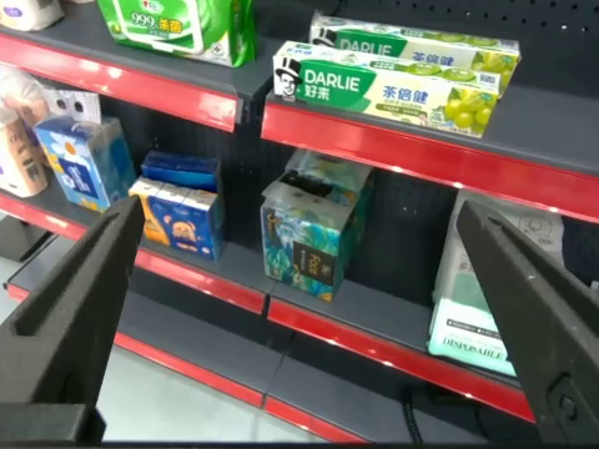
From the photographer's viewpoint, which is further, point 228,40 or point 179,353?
point 179,353

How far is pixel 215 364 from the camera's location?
1.128 meters

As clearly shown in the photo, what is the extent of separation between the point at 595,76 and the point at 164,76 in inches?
19.99

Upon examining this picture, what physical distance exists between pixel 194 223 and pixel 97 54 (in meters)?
0.338

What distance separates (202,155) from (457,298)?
24.45 inches

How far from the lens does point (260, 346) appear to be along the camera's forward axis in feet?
3.764

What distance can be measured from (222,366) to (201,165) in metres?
0.622

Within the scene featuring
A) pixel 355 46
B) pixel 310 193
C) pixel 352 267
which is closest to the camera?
pixel 355 46

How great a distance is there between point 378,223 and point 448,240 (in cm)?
16.8

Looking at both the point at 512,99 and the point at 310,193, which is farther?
the point at 310,193

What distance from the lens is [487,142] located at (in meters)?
0.400

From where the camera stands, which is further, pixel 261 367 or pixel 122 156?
pixel 261 367

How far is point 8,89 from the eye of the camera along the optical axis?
2.893 feet

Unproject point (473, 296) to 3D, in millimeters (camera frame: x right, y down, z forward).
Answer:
(278, 117, 680)

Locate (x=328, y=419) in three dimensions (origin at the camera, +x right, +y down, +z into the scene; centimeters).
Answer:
(6.8, 47.7, 99.7)

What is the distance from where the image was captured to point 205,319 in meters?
1.228

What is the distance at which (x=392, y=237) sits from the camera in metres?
0.856

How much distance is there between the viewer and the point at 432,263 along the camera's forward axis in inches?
32.22

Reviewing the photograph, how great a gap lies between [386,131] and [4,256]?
223.6cm

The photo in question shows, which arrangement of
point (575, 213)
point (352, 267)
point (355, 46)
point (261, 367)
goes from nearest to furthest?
point (575, 213) < point (355, 46) < point (352, 267) < point (261, 367)

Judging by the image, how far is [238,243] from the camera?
0.857m

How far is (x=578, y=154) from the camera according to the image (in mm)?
392

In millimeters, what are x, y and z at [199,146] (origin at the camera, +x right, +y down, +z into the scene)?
(-235, -179, 939)
